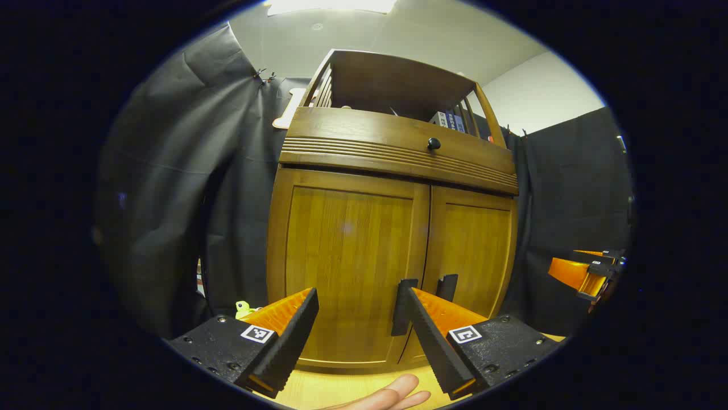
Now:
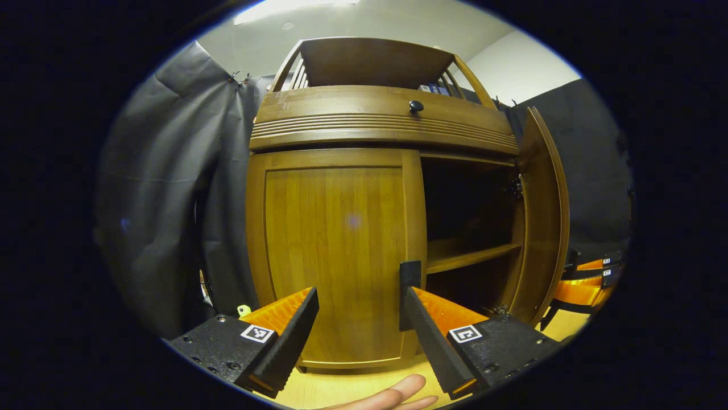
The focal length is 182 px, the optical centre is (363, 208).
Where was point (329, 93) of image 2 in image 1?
[358, 118]
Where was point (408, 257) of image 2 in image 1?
[407, 275]
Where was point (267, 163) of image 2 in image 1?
[295, 179]
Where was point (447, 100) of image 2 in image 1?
[462, 137]
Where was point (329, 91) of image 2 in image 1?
[358, 116]
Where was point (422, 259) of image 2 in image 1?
[419, 278]
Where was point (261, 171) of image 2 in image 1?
[289, 185]
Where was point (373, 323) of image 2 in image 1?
[368, 328]
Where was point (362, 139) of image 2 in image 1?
[383, 170]
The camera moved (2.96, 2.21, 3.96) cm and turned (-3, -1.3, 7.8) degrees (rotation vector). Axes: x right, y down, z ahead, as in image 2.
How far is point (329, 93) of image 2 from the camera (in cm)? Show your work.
Match in image 1: (358, 118)
Lens distortion: too large to triangulate
Depth by eye ≈ 24.5 cm
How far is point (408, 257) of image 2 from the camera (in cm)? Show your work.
Match in image 1: (407, 275)
Lens distortion: too large to triangulate
Depth by eye ≈ 23.8 cm
